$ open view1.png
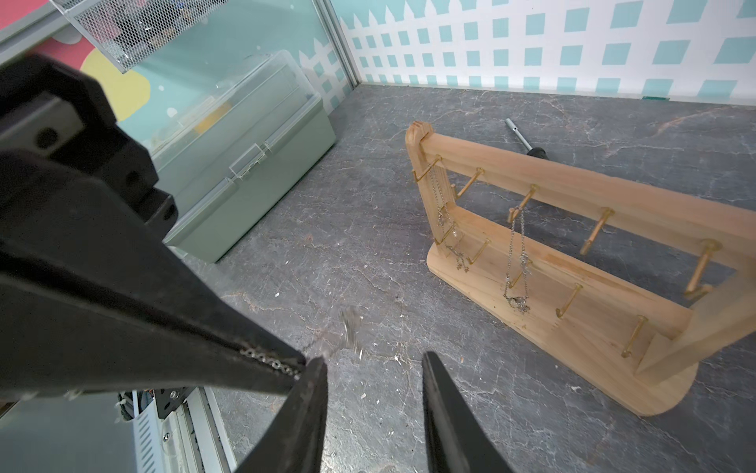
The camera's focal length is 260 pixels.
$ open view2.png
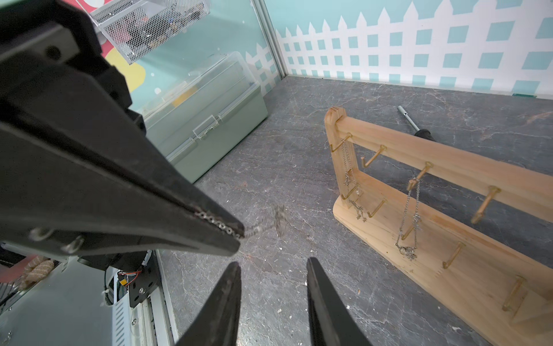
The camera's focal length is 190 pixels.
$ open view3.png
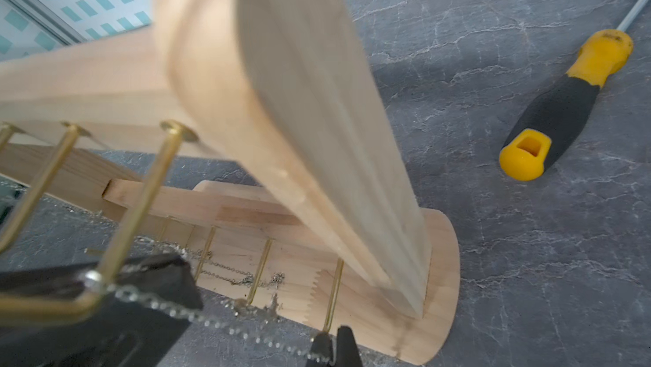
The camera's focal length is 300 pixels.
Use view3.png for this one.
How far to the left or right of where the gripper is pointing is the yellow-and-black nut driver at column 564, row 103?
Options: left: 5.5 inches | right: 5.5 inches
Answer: right: 5.5 inches
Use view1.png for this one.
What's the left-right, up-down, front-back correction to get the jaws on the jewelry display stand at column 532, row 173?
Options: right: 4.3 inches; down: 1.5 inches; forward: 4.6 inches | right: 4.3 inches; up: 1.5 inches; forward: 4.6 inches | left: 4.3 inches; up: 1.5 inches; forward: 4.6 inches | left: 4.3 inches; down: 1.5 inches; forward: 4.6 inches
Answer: right: 4.3 inches; up: 1.5 inches; forward: 4.6 inches
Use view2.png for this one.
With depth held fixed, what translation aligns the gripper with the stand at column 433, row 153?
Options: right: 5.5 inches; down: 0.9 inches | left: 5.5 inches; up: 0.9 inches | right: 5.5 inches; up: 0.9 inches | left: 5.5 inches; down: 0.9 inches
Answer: right: 5.5 inches; up: 0.9 inches
